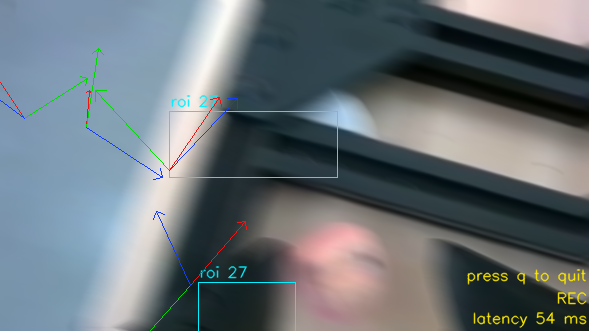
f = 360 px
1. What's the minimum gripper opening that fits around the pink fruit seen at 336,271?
0.028 metres
